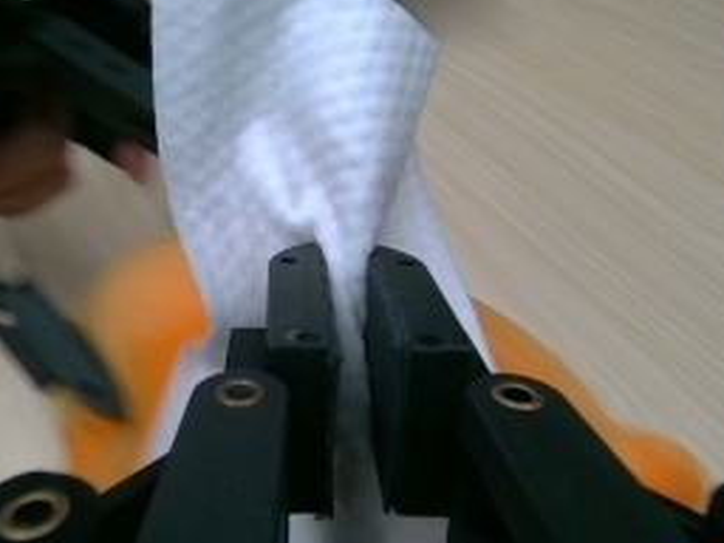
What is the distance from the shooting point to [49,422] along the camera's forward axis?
221mm

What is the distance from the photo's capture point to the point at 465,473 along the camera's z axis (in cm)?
7.4

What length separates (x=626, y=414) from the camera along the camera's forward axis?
25.0 cm

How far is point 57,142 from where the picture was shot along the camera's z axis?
0.180m

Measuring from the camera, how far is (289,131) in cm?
10.9

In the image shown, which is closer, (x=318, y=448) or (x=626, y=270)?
(x=318, y=448)

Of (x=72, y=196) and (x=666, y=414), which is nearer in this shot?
(x=666, y=414)

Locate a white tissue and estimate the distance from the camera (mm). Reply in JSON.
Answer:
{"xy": [304, 134], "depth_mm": 106}

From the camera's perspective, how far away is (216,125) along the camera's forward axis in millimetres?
110

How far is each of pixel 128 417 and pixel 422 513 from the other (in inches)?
2.40

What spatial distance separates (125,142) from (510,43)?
0.301 metres

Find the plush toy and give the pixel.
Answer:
(134, 320)

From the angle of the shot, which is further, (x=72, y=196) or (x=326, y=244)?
(x=72, y=196)

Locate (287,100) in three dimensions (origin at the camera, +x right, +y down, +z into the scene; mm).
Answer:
(-13, -30, 107)

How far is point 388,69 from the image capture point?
101 mm

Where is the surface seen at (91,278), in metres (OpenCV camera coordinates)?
(-0.122, 0.003, 0.264)

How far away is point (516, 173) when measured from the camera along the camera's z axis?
0.331 meters

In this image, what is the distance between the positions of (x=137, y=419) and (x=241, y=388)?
0.054m

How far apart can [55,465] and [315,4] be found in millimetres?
190
